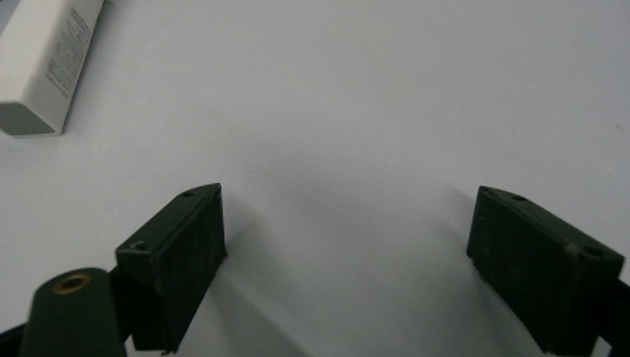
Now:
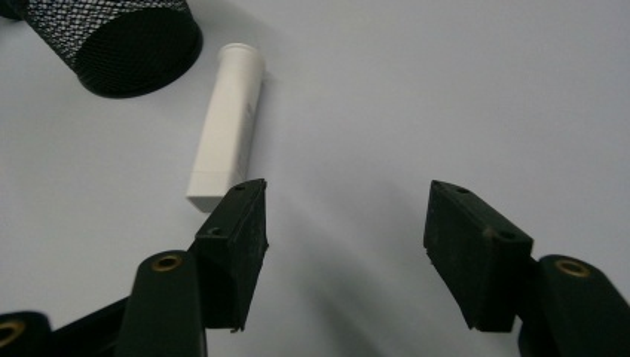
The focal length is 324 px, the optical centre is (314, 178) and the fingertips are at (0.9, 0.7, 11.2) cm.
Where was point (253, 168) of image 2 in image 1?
[85, 95]
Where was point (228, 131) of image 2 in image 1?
[37, 34]
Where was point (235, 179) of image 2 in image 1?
[43, 87]
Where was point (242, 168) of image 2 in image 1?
[67, 87]
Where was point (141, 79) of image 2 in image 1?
out of view
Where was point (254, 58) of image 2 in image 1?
out of view
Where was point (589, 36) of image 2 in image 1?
out of view
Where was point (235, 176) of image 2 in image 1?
[43, 84]
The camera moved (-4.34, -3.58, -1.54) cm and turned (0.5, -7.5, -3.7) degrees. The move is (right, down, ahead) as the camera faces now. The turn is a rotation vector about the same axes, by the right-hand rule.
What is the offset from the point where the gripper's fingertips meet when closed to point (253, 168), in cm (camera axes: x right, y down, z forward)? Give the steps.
In image 1: (85, 95)
Lens distortion: small
With the camera's turn undone = (85, 95) rotated by (-0.5, 7.5, 3.7) degrees = (149, 92)
Shift in x = 149 - 253 = -104 px
Pixels from centre = 149 - 314 = -165 px
Depth = (focal length · move right - pixels from centre · move ahead) / shift = (324 · (-4.34) - (-165) · (-1.54)) / (-104) = (-1406.16 - 254.1) / (-104) = -1660.26 / (-104) = 16.0 cm
Right of the camera = (x - centre x) · depth / focal length = (253 - 314) · 16.0 / 324 = -3.0 cm
Down from the camera = (y - centre y) · depth / focal length = (168 - 178) · 16.0 / 324 = -0.5 cm
Offset = (right, down, depth) - fingertips = (-3.0, -0.5, 16.0) - (0.9, 0.7, 11.2) = (-3.9, -1.2, 4.8) cm
Between the fingers? no
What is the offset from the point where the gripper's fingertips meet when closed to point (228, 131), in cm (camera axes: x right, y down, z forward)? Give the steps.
In image 1: (37, 34)
Lens distortion: small
With the camera's turn undone = (37, 34) rotated by (-0.5, 7.5, 3.7) degrees = (113, 36)
Shift in x = 113 - 228 = -115 px
Pixels from centre = 113 - 314 = -201 px
Depth = (focal length · move right - pixels from centre · move ahead) / shift = (324 · (-4.34) - (-201) · (-1.54)) / (-115) = (-1406.16 - 309.54) / (-115) = -1715.7 / (-115) = 14.9 cm
Right of the camera = (x - centre x) · depth / focal length = (228 - 314) · 14.9 / 324 = -4.0 cm
Down from the camera = (y - centre y) · depth / focal length = (131 - 178) · 14.9 / 324 = -2.2 cm
Offset = (right, down, depth) - fingertips = (-4.0, -2.2, 14.9) - (0.9, 0.7, 11.2) = (-4.9, -2.9, 3.7) cm
Between the fingers? no
